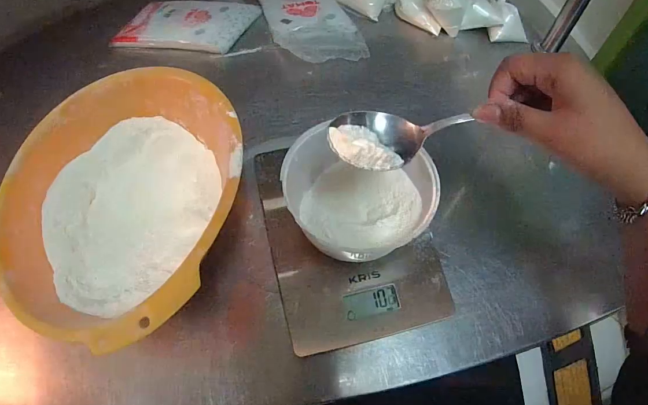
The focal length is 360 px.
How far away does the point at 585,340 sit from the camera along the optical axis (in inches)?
44.65

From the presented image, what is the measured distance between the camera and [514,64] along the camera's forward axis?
7.31 inches

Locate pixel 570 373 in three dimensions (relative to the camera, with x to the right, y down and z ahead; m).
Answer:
(0.982, 0.623, 1.026)

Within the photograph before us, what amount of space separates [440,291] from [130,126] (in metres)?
0.327

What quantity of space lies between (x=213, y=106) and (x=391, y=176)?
0.159 metres

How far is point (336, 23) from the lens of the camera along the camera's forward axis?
0.442 metres

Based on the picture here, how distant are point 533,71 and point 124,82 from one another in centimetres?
31.4

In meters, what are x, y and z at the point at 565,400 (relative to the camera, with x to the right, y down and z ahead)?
(0.942, 0.710, 0.967)

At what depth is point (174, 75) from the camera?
267mm

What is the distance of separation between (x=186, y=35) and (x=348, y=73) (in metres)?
0.229

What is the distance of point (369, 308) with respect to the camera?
0.281 meters

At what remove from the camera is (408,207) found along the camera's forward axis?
0.910 ft

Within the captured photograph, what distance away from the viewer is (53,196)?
26.6 centimetres

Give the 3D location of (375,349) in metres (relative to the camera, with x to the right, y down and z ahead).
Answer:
(0.043, 0.120, 0.272)

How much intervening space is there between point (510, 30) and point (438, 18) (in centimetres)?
12.0

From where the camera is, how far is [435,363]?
0.885 feet

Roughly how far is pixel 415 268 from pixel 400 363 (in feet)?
0.269

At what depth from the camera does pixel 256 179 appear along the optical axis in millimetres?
336
